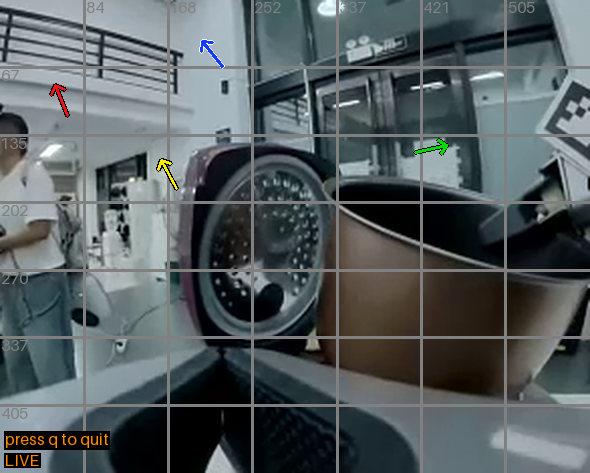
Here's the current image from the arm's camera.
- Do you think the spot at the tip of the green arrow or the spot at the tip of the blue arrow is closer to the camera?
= spot at the tip of the green arrow
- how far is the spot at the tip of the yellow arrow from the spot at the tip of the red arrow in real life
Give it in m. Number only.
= 2.44
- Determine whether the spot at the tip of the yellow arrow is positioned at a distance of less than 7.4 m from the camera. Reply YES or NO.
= YES.
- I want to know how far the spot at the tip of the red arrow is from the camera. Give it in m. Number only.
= 2.56
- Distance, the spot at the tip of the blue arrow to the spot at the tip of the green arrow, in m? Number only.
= 3.79
